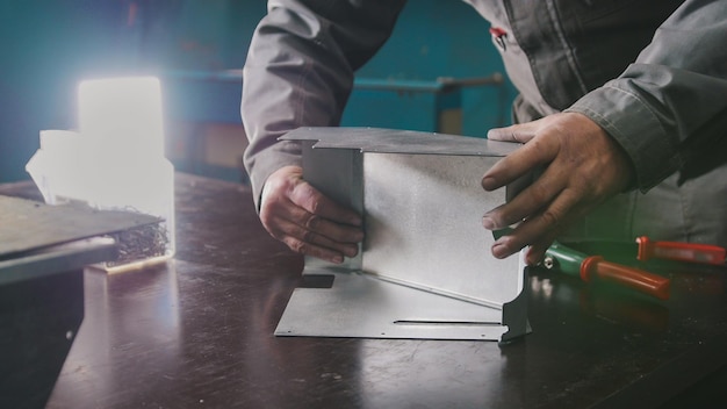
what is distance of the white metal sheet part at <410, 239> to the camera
It's roughly 1109mm from the lens.
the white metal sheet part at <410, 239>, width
About 210mm.
